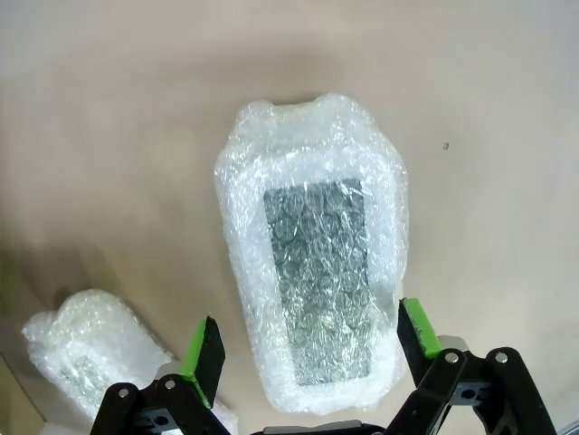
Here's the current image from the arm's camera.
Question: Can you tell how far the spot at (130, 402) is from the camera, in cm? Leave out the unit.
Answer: 8.3

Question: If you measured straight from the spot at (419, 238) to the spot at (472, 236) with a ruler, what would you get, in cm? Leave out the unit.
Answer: 5.2

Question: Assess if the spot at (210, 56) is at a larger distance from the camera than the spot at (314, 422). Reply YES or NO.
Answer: NO

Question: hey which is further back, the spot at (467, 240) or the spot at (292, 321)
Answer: spot at (467, 240)

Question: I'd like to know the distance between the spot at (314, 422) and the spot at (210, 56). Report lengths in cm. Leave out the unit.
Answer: 30.8

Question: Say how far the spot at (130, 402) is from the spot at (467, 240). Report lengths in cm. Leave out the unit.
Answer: 24.8

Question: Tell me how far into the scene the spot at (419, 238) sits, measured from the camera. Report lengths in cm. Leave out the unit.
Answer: 22.6

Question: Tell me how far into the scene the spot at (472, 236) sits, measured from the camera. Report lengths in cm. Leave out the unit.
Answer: 23.2

